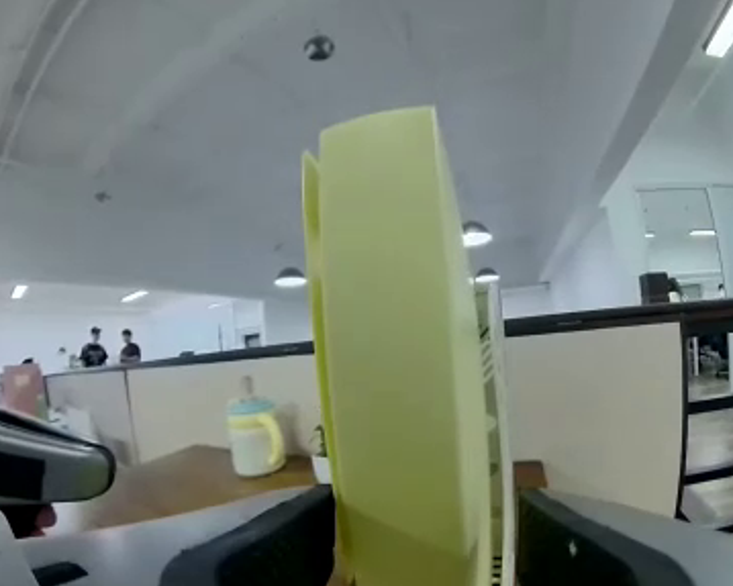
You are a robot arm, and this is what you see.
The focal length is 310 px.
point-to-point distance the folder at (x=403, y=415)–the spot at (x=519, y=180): 4.8 metres
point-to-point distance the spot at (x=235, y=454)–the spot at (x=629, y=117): 2.4 metres
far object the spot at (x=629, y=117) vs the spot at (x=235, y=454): The spot at (x=629, y=117)
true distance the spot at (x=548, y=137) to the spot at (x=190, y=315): 6.3 metres
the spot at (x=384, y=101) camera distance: 2.9 metres
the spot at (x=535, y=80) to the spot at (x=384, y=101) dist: 1.5 metres
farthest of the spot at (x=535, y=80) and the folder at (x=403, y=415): The spot at (x=535, y=80)
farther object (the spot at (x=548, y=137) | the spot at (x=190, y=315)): The spot at (x=190, y=315)
